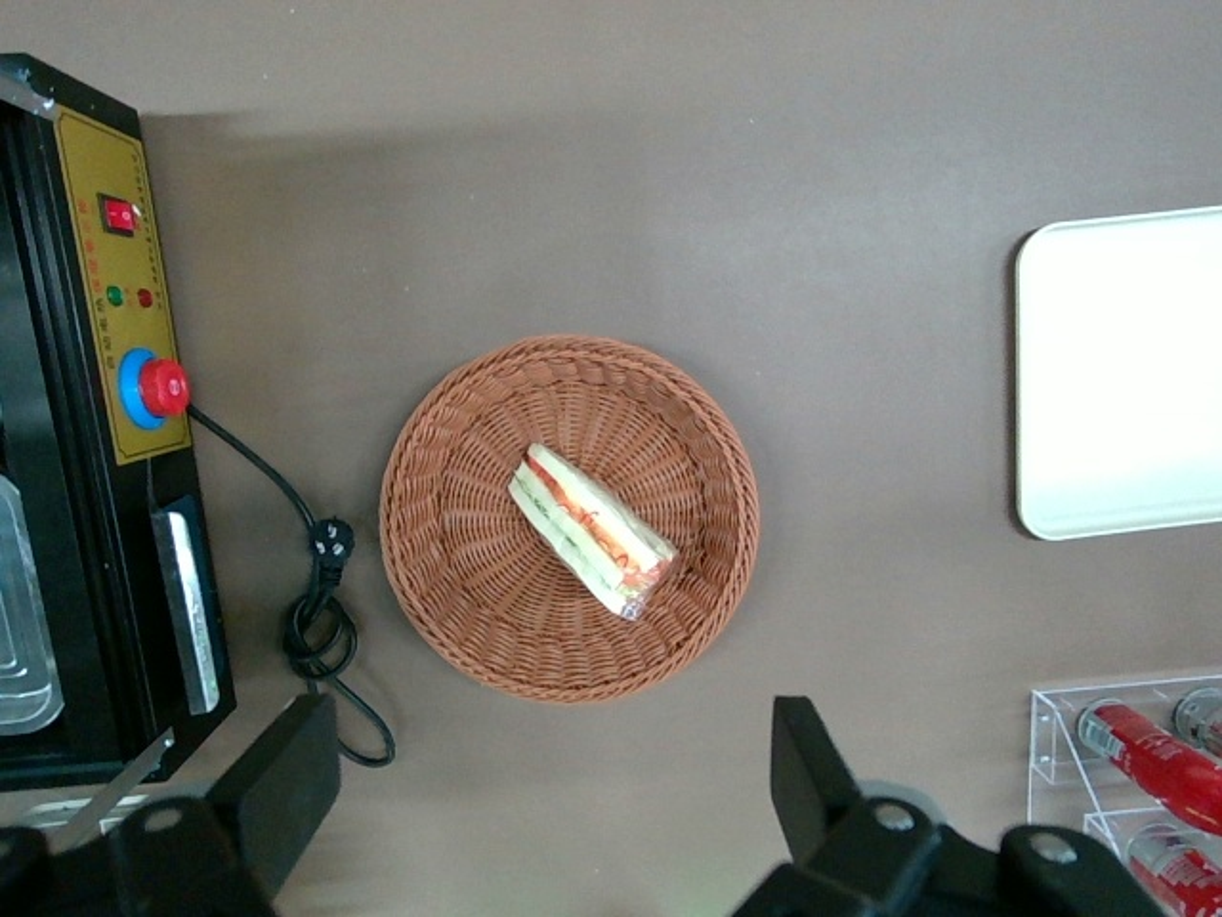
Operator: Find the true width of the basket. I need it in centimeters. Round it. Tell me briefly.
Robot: It's about 29 centimeters across.
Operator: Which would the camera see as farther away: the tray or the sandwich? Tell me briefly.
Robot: Probably the tray.
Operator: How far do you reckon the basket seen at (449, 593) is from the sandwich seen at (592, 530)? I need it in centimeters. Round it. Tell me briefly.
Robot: Roughly 16 centimeters in a straight line.
